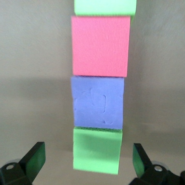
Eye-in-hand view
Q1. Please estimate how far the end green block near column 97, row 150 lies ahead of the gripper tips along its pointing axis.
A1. 1.5cm along the approach axis.

